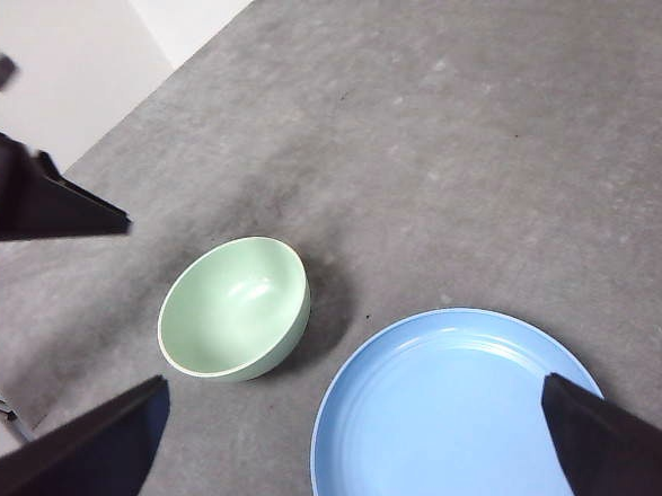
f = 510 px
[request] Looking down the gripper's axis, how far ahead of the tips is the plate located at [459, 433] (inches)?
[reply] about 7.4 inches
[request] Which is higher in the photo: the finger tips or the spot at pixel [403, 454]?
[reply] the finger tips
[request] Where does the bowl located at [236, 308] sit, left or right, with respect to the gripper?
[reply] left
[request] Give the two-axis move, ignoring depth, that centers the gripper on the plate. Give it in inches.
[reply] right: 2.9 inches, down: 6.6 inches
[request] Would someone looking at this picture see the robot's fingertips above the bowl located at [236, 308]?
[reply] no
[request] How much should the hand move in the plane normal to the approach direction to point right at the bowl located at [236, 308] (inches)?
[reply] left: 4.5 inches, down: 5.4 inches
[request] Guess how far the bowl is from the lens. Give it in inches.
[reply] about 19.0 inches
